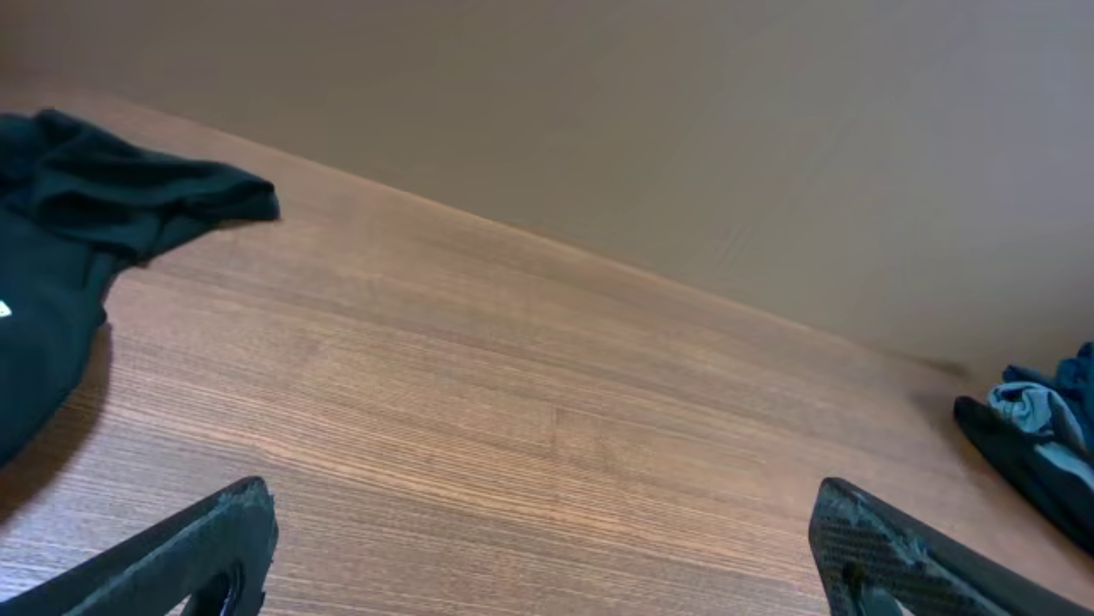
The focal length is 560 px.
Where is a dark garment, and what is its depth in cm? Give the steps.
Location: (1035, 462)
Edges: (1015, 488), (1056, 444)
Apparent size = sqrt((1056 - 1015)^2 + (488 - 444)^2) = 60 px
True size ≈ 5.8 cm
Depth = focal length * true size / apparent size = 560 * 5.8 / 60 = 54.1 cm
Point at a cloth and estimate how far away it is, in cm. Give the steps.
Location: (1028, 404)
Edges: (1034, 434), (1051, 390)
Apparent size = sqrt((1051 - 1034)^2 + (434 - 390)^2) = 47 px
True size ≈ 4.6 cm
Depth = focal length * true size / apparent size = 560 * 4.6 / 47 = 54.8 cm
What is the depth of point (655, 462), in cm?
37.8
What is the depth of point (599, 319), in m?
0.517
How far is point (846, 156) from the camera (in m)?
0.577
